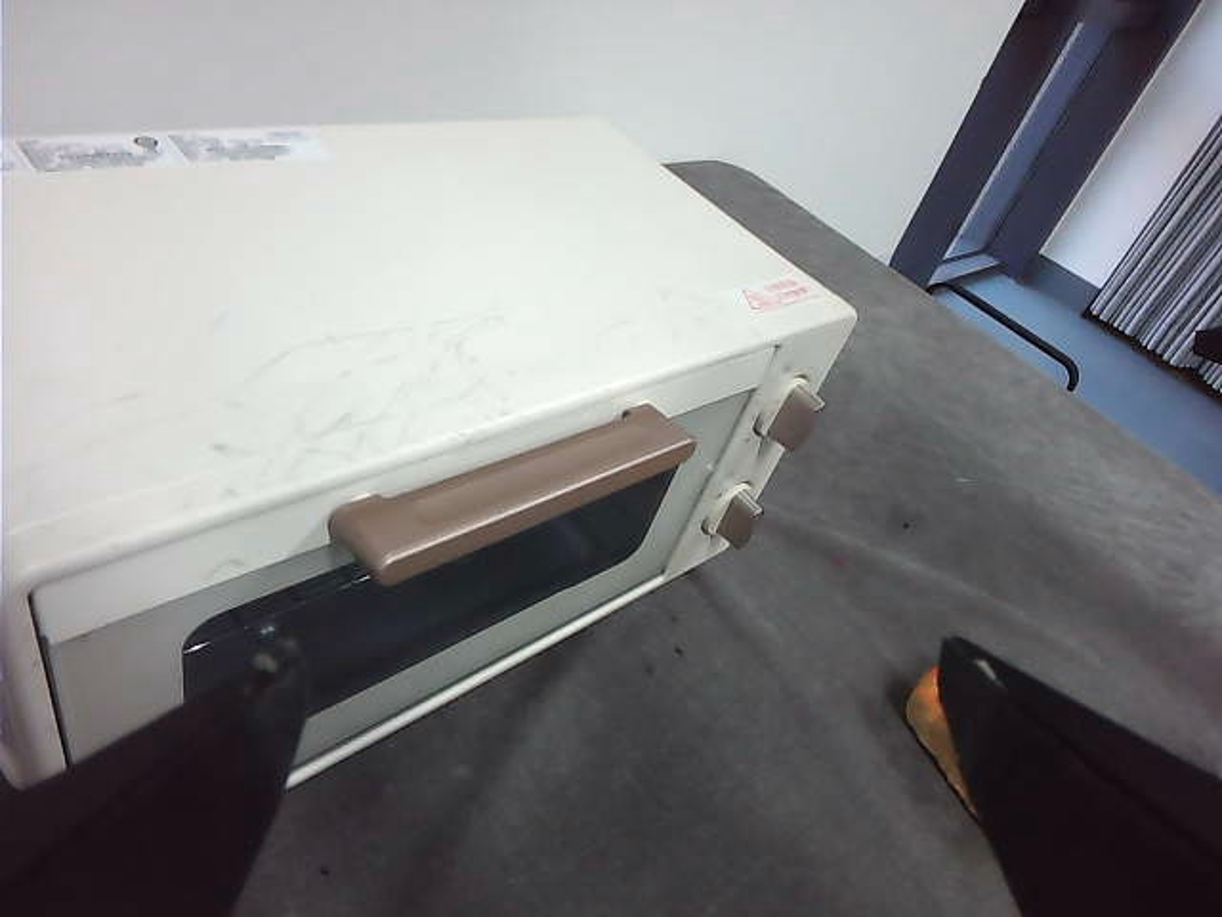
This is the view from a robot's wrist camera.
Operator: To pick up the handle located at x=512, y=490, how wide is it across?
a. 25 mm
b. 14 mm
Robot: a
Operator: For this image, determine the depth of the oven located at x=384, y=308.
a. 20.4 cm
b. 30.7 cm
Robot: b
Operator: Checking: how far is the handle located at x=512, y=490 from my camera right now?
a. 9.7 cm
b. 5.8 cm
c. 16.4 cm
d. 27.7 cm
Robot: d
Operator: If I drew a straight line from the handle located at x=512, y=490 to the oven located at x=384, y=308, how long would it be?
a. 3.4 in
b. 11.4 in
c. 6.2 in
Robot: a
